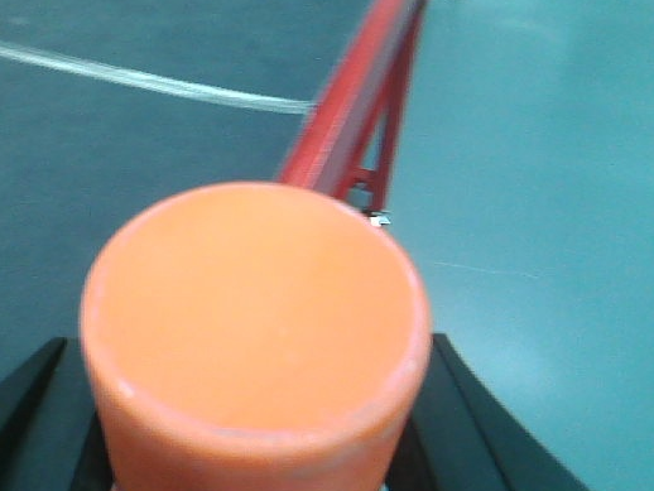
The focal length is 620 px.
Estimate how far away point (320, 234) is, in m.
0.105
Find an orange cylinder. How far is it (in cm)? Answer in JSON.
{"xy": [256, 303], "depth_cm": 9.5}
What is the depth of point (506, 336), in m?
1.366
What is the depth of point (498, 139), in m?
1.831
